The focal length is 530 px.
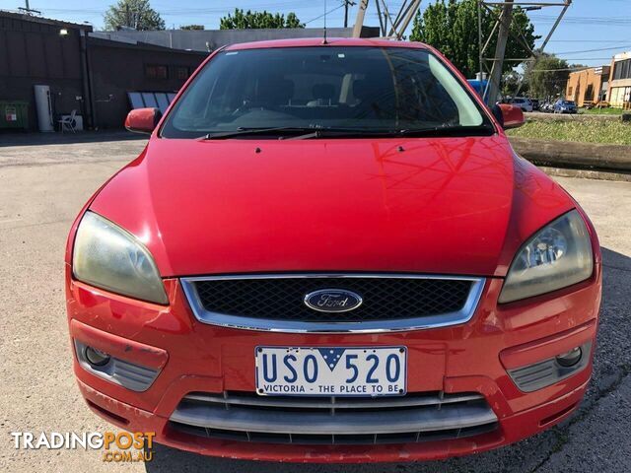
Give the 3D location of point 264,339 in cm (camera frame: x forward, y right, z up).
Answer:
(147, -14, -29)

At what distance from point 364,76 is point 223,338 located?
184cm

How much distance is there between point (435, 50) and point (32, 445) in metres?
2.83

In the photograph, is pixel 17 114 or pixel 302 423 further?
pixel 17 114

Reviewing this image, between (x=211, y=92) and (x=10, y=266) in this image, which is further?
(x=10, y=266)

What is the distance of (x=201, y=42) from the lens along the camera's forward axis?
37.0 meters

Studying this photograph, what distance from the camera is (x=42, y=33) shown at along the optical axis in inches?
789

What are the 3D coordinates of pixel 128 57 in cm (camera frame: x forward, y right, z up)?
(2306, -815, 780)

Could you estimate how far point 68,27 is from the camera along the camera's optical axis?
20641 mm

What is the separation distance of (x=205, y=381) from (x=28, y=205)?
227 inches

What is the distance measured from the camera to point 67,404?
226 centimetres

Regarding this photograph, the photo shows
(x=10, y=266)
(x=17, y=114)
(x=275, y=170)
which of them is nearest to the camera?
(x=275, y=170)

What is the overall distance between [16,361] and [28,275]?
4.44 ft

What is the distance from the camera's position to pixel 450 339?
1478mm

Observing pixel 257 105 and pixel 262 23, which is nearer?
pixel 257 105

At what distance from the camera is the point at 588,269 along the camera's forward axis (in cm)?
170

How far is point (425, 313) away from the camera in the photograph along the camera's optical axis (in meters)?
1.50

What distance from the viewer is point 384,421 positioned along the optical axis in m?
1.49

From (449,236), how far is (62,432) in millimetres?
1673

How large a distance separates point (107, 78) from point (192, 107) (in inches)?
880

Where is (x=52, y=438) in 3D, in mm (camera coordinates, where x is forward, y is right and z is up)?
(2049, -1018, -781)

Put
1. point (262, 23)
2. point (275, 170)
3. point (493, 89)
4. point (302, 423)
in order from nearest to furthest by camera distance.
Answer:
point (302, 423), point (275, 170), point (493, 89), point (262, 23)

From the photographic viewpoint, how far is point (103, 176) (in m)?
8.70
